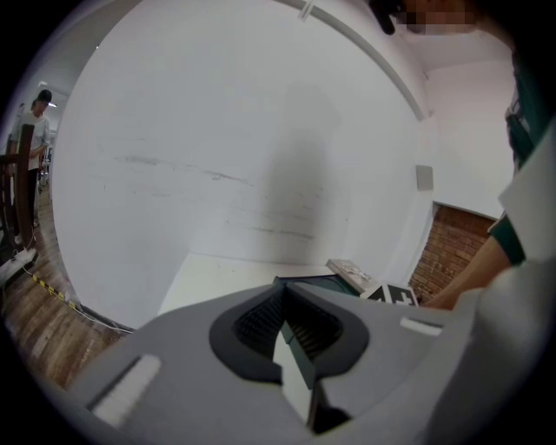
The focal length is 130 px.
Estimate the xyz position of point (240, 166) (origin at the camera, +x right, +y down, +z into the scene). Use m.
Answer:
(-0.126, -0.178, 0.396)

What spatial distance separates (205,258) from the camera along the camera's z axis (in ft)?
1.361

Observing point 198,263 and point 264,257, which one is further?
point 264,257

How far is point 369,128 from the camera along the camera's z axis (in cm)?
49.6

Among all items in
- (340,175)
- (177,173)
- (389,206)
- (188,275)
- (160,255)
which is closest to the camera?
(188,275)

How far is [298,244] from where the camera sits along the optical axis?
0.545 m

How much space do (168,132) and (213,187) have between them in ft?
0.784

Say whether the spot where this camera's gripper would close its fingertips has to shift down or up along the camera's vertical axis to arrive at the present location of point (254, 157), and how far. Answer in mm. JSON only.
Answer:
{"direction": "up", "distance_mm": 263}

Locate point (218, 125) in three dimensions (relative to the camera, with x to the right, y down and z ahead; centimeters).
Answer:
(-19.1, -30.2, 33.6)

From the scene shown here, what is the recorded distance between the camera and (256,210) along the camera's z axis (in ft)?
1.486

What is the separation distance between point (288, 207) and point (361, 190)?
1.298ft

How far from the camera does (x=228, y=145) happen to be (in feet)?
1.201

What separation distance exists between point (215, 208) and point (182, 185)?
131mm

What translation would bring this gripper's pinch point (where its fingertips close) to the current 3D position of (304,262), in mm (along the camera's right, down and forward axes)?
(109, 138, 473)

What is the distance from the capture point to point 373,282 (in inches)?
19.02

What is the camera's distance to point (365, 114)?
0.467 meters

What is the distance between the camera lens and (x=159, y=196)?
1.110 feet

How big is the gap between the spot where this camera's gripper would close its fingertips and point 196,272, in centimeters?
35.3

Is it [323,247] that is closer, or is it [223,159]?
[223,159]

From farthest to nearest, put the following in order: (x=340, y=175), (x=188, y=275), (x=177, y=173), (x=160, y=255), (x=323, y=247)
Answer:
1. (x=323, y=247)
2. (x=340, y=175)
3. (x=160, y=255)
4. (x=177, y=173)
5. (x=188, y=275)

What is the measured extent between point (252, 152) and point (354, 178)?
45.8 cm

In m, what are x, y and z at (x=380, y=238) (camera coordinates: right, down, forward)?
(0.678, 0.114, 0.743)

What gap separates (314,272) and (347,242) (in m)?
0.254

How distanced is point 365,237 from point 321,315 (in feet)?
2.554

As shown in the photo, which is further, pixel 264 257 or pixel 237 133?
pixel 264 257

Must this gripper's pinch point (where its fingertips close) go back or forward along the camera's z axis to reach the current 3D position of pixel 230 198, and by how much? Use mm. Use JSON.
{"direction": "forward", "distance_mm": 305}

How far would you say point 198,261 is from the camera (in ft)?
1.271
